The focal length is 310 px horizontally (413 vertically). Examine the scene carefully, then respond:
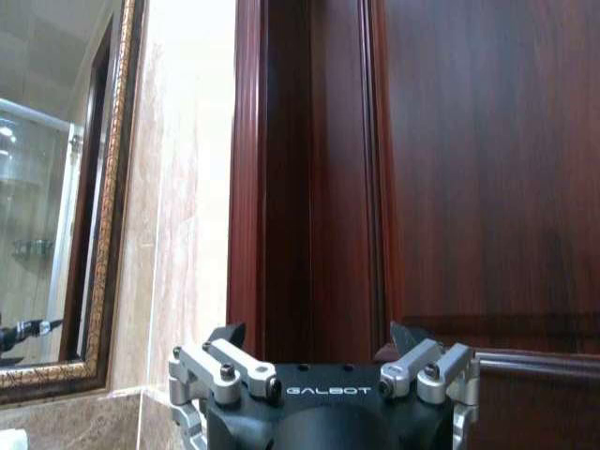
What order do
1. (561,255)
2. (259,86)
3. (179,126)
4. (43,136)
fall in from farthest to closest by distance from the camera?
(43,136) > (179,126) > (259,86) > (561,255)

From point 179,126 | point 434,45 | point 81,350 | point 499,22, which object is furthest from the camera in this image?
point 179,126

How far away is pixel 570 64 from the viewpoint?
0.291 meters

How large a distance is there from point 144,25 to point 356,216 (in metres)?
0.758

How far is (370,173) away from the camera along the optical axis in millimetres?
442

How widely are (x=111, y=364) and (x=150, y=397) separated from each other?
0.440 feet

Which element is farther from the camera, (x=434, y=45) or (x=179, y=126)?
(x=179, y=126)

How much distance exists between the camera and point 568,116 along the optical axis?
287mm

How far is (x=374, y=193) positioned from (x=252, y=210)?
18.6 cm

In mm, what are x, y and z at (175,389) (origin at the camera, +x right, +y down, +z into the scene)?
(-63, 61, 153)

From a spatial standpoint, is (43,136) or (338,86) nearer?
(338,86)

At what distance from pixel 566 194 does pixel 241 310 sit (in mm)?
399

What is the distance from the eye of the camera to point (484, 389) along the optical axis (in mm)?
303

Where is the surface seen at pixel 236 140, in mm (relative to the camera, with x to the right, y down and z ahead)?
(-111, -115, 523)

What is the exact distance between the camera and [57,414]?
23.81 inches

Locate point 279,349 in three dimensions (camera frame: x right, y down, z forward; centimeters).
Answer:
(-3.2, 13.3, 45.1)

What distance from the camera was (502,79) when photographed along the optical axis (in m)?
0.332

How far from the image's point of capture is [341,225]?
1.524 feet

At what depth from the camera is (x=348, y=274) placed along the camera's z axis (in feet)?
1.452

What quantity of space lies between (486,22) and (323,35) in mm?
279

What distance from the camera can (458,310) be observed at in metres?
0.334

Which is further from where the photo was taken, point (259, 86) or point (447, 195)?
point (259, 86)

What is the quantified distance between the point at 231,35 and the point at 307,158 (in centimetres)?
29.2
